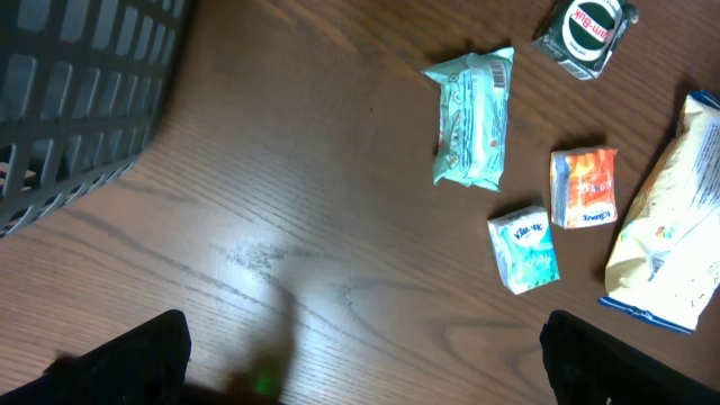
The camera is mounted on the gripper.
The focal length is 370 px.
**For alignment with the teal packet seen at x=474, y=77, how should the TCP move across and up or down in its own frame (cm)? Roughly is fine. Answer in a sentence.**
The sideways and vertical offset from the gripper's axis to the teal packet seen at x=474, y=77 is 9 centimetres right and 3 centimetres up.

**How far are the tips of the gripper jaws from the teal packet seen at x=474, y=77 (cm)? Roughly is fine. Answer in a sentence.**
The gap between the jaw tips and the teal packet seen at x=474, y=77 is about 26 centimetres.

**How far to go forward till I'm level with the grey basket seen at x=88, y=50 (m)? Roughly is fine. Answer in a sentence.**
The along-axis distance from the fingertips to the grey basket seen at x=88, y=50 works out to 0.11 metres.

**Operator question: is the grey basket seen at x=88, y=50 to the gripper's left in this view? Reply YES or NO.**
YES

